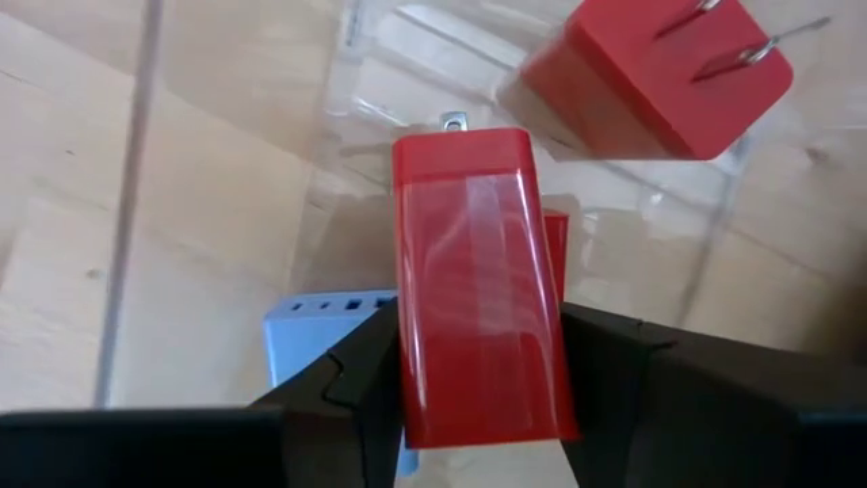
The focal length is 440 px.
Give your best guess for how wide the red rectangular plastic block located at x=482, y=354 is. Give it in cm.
2.8
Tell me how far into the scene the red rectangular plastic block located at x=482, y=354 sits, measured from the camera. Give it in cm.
7.8
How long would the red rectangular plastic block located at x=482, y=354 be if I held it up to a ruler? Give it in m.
0.056
